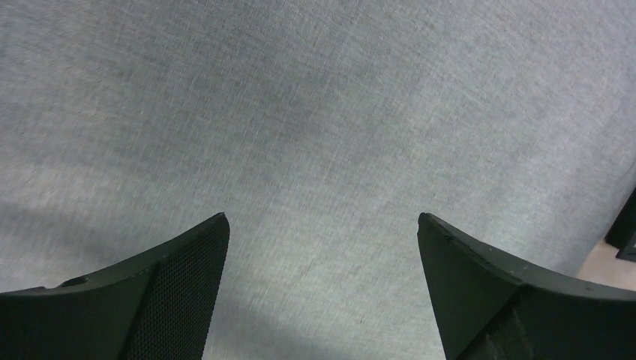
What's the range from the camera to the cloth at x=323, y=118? Approx. 19 cm
